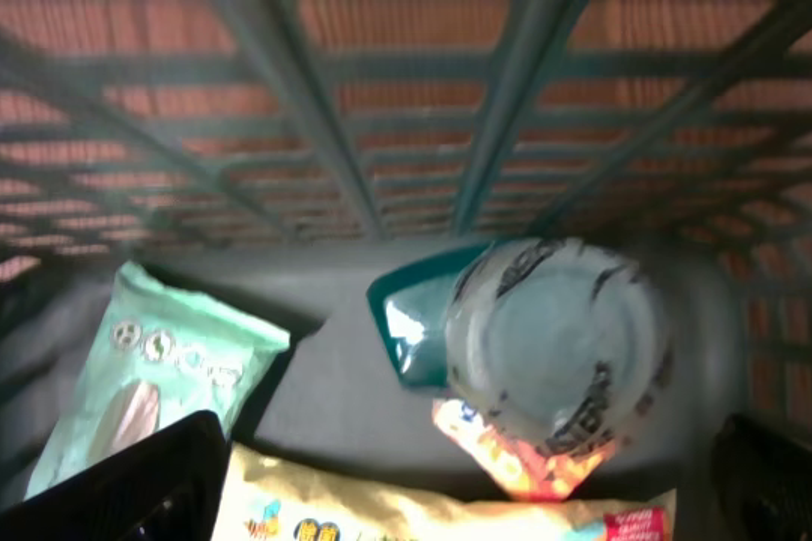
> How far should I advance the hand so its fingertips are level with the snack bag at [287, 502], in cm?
6.9 centimeters
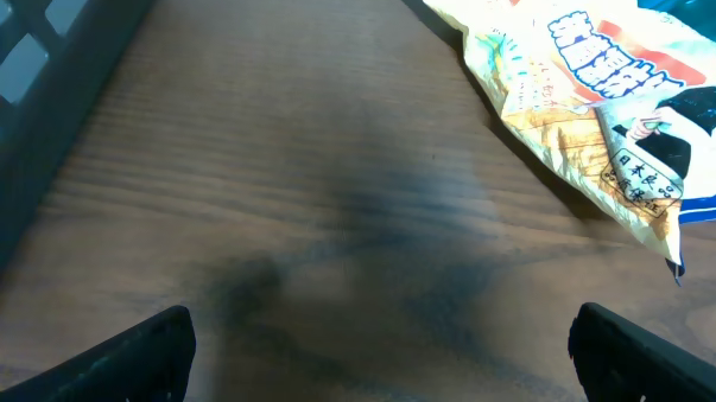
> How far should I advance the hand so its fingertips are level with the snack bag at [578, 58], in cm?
13.6 centimeters
